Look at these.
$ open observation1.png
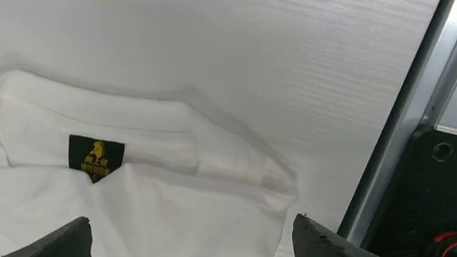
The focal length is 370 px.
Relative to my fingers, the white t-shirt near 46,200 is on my left.
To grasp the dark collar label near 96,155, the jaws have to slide left.
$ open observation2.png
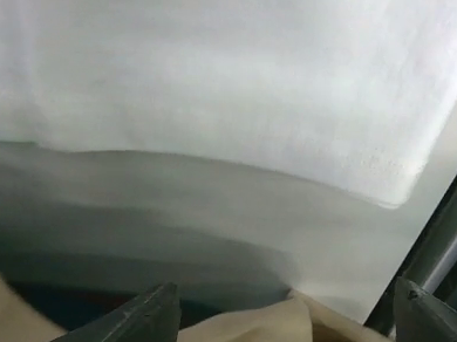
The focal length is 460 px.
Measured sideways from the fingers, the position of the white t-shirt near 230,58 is 2 cm to the left.
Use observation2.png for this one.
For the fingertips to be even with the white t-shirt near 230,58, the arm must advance 6 cm.
